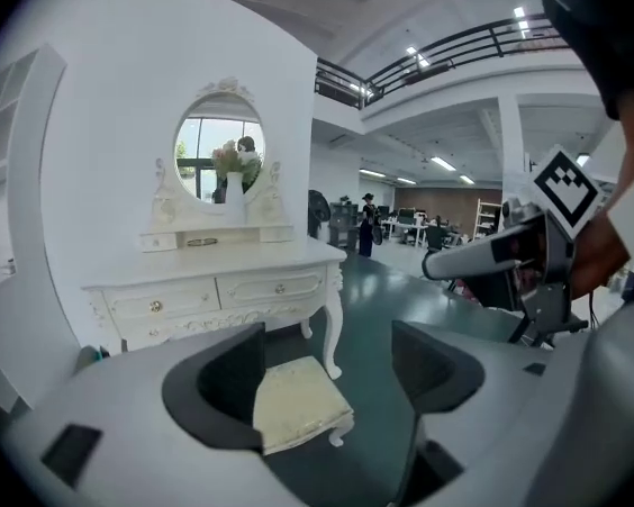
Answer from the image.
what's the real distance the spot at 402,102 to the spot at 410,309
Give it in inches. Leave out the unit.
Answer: 112.5
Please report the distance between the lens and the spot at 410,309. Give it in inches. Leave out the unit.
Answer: 59.8
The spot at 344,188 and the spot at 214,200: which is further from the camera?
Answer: spot at 344,188
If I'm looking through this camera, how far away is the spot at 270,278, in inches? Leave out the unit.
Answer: 22.1
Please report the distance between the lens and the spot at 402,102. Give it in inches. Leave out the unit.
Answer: 70.3
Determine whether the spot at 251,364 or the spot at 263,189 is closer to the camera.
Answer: spot at 251,364
